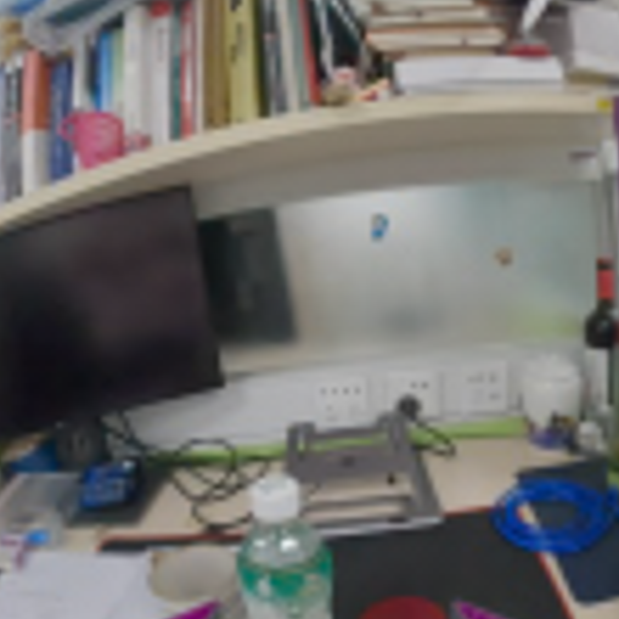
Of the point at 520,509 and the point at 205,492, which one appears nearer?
the point at 520,509

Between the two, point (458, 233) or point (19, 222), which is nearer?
point (19, 222)

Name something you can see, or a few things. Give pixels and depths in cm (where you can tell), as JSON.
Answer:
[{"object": "dark bottle", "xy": [604, 357], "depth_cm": 64.5}, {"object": "clear plastic water bottle", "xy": [284, 610]}, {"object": "dark monitor", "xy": [59, 312], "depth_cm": 68.1}]

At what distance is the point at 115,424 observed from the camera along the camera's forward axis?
0.820 meters

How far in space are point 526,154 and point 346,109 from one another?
0.359 m

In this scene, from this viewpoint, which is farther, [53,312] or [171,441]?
[171,441]

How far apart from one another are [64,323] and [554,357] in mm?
735

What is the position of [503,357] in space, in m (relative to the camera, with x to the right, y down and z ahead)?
(0.307, 0.066, 0.738)

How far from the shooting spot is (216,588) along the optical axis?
0.431 metres

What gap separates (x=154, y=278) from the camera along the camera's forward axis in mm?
708

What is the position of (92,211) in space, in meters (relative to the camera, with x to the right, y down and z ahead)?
(-0.316, -0.158, 0.670)

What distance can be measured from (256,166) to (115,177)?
20.4cm

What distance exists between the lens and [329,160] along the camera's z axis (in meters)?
0.717

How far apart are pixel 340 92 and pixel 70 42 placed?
42.7cm

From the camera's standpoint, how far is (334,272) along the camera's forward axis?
77.9 cm

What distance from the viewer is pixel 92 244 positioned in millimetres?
680

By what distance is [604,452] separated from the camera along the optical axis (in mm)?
590

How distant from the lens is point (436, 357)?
767 mm
